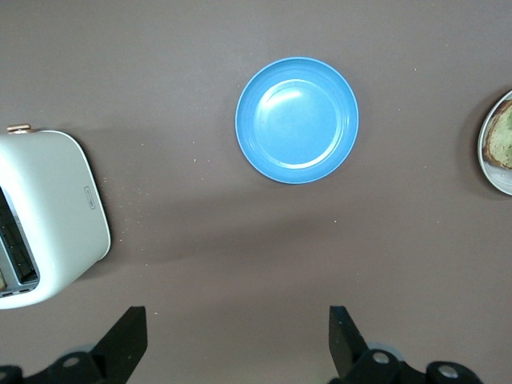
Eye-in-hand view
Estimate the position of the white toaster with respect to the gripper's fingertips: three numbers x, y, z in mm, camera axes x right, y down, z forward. (-253, -21, 232)
